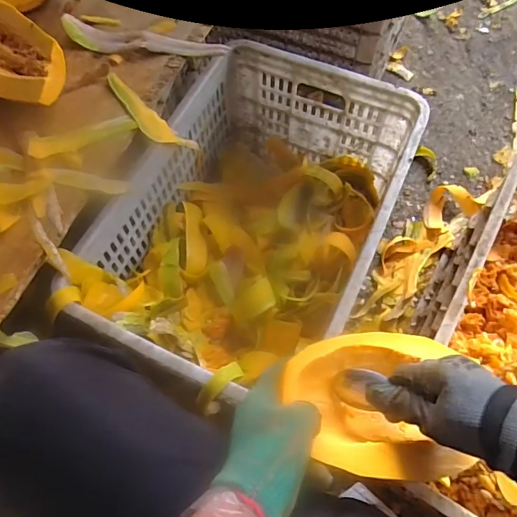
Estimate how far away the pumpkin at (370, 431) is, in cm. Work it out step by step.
Opposite edges: (288, 362), (476, 462)
Actual size ≈ 20.2 cm
Size in the image = √((476 − 288)² + (462 − 362)²) = 213 px
Focal length ≈ 430 px
Distance from the camera = focal length × actual size / size in the image = 430 × 20.2 / 213 = 40.8 cm
